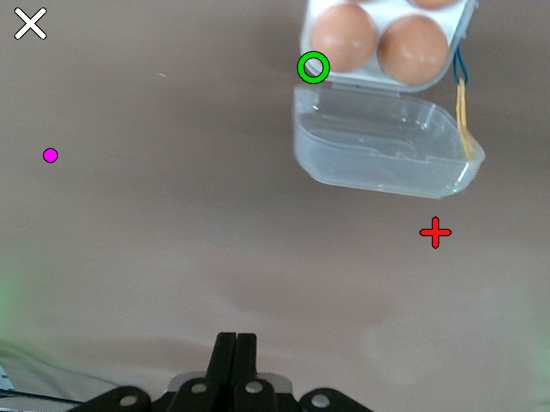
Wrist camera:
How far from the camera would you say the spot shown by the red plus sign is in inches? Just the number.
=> 15.9
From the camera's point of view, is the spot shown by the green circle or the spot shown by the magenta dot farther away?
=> spot shown by the magenta dot
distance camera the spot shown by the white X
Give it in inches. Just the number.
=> 11.4
